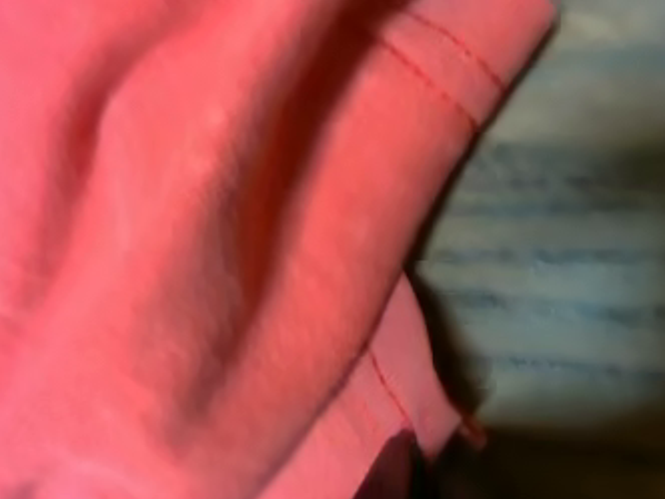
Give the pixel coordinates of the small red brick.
No small red brick visible.
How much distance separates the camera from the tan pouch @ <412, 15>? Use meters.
Not found.
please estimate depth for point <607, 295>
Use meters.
0.085 metres.
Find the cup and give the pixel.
No cup in view.
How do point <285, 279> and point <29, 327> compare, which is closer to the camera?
Point <285, 279>.
